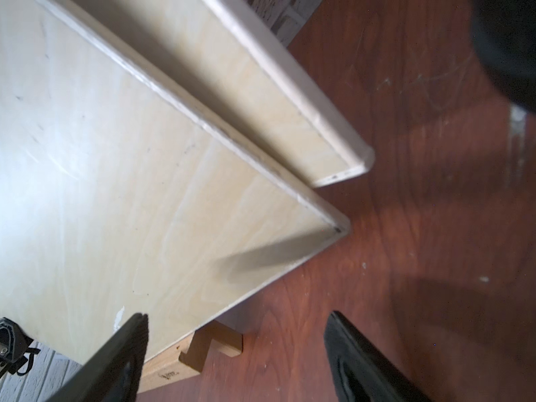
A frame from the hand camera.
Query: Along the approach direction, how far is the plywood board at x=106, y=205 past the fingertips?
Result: 1.2in.
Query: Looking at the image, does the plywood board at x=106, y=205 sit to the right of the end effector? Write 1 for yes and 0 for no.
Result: 0
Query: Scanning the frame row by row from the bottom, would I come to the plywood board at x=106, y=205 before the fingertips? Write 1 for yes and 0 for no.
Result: 0.
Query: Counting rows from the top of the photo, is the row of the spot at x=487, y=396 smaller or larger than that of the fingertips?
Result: Larger.
